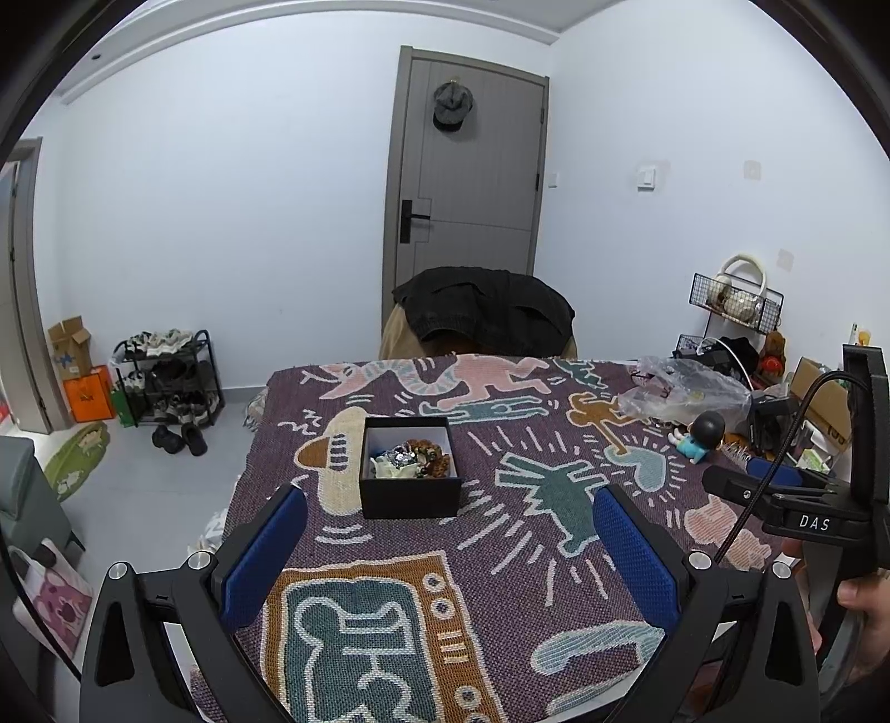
[INFO] approx. length of the black jacket at (511, 315): 490 millimeters
[INFO] deeper of the black jacket at (511, 315) and the small black box at (384, 498): the black jacket
[INFO] the patterned woven blanket at (495, 613) distance from viewpoint: 255 millimeters
